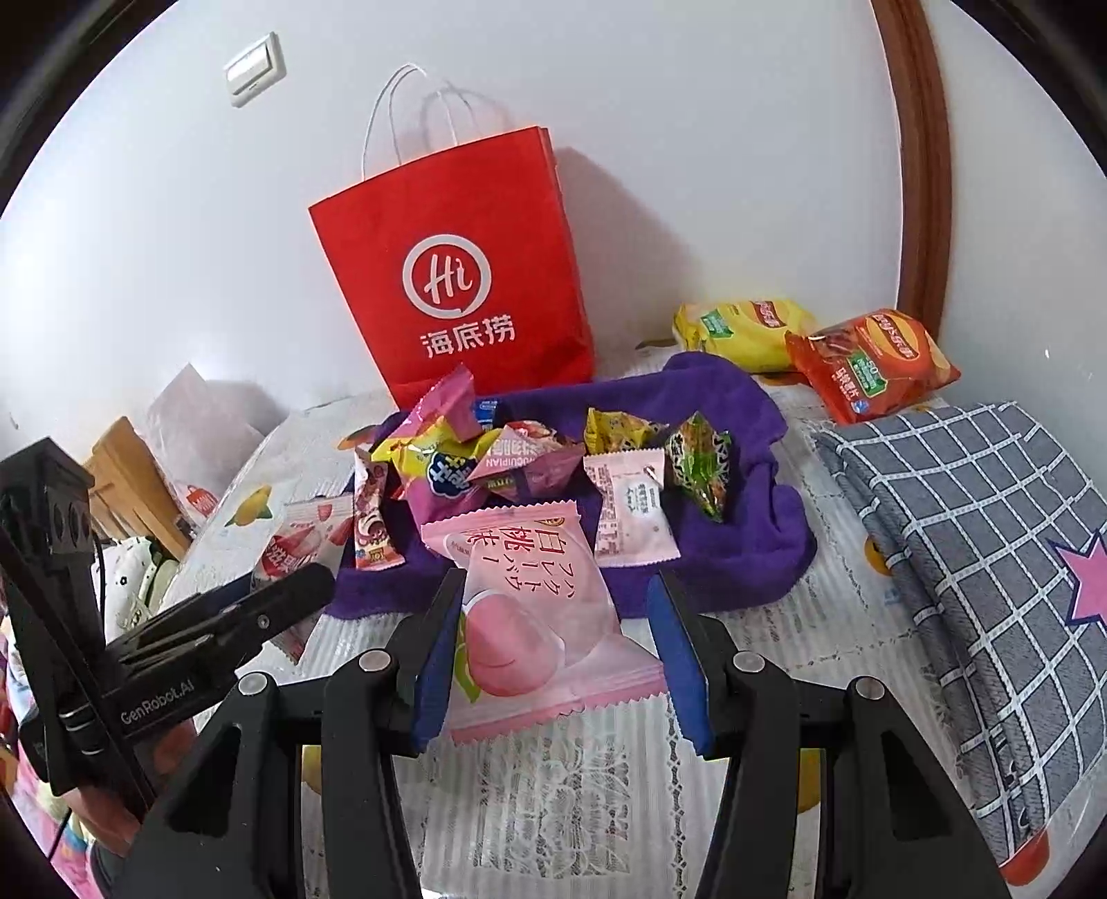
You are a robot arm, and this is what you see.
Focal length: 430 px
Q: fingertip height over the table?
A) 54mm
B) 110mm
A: B
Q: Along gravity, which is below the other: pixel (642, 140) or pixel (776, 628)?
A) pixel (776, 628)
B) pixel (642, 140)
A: A
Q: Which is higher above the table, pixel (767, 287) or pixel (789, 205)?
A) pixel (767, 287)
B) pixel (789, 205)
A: B
